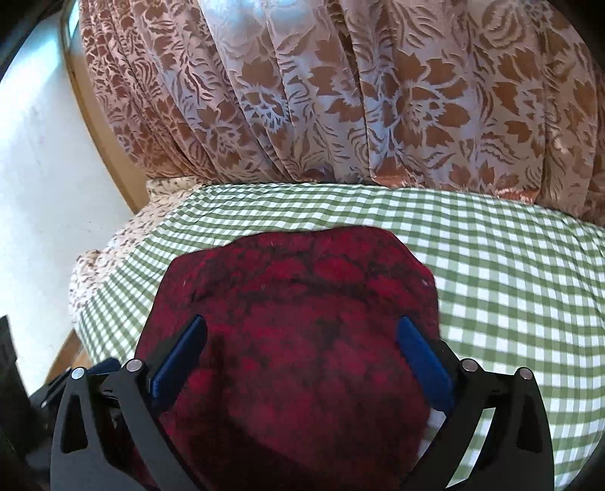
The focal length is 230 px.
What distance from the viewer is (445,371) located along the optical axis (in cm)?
6.3

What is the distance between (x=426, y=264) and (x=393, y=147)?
0.241 meters

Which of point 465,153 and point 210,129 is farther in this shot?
point 210,129

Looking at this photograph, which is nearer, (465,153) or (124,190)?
(465,153)

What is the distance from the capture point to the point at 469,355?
156mm

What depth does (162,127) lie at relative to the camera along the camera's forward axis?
1.693ft

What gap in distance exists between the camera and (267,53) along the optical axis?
0.900 feet

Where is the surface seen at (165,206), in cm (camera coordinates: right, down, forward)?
(-46.4, -15.6, 68.0)

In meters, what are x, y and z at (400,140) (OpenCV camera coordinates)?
(0.172, -0.198, 0.353)

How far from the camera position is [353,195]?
15.17 inches

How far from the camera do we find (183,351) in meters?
0.081

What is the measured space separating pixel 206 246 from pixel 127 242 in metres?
0.408

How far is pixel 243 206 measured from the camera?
0.466m

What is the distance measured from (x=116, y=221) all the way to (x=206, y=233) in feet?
4.670

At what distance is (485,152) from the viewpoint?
0.282 m

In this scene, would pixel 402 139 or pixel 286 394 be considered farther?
pixel 402 139

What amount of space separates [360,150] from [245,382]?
1.298 ft
